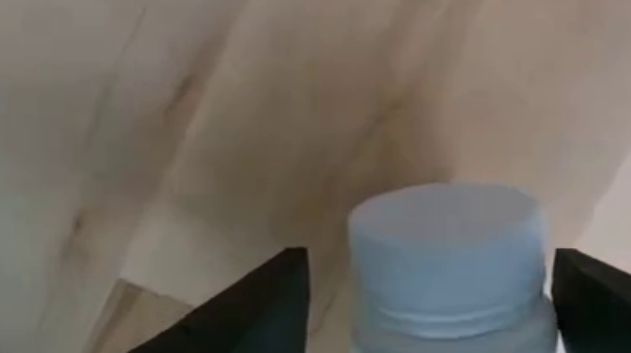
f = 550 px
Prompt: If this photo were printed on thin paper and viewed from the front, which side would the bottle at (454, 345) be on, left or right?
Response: right

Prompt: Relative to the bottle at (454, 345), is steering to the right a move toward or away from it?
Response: toward

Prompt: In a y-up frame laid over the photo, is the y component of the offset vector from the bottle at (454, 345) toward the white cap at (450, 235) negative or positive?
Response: positive

